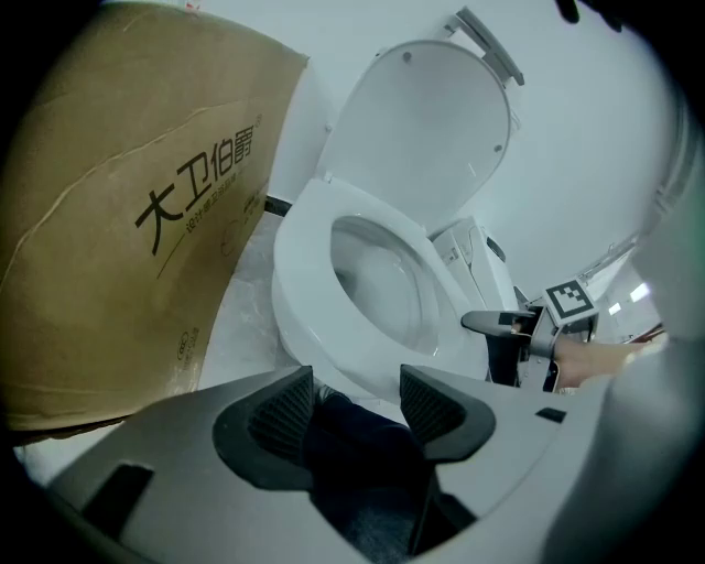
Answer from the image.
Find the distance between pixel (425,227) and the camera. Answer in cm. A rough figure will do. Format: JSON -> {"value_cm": 45}
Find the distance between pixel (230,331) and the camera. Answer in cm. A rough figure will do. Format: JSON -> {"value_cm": 46}
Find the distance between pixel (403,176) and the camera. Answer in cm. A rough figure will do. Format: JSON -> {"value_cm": 33}
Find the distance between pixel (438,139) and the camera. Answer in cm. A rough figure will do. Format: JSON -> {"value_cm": 26}
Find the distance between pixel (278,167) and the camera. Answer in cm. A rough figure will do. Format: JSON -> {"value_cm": 57}
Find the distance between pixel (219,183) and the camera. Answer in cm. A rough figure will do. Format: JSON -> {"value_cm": 25}
